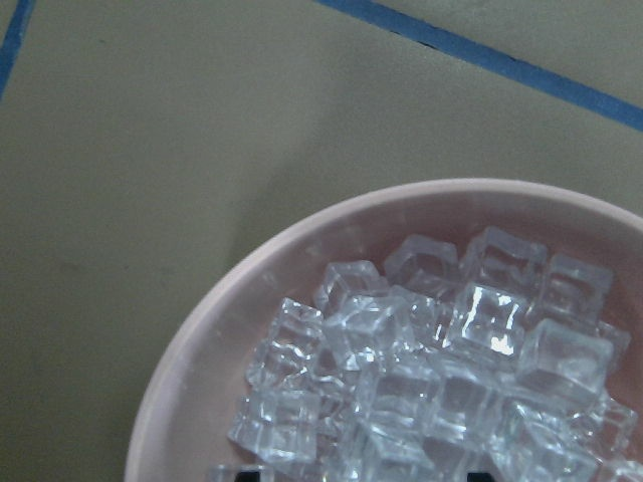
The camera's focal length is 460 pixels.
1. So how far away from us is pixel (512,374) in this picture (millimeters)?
Around 167mm.
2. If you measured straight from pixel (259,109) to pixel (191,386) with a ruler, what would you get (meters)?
Roughly 0.136m.
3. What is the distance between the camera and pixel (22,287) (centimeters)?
Its depth is about 23.7cm.
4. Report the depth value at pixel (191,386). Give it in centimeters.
It's roughly 15.2cm from the lens.
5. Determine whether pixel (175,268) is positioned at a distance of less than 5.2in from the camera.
no
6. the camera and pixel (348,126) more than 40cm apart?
no
